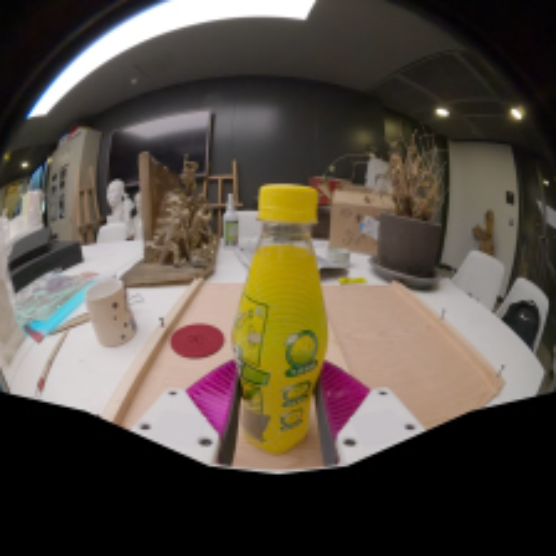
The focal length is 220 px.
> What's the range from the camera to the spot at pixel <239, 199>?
241.1 centimeters
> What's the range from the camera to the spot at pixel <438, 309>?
44.1 centimeters
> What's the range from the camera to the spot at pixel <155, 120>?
182.0 centimeters
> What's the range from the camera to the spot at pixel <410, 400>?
20.8 centimeters
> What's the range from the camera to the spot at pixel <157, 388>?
22.0 centimeters
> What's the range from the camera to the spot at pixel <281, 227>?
10.3 centimeters
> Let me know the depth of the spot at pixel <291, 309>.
10.5 centimeters
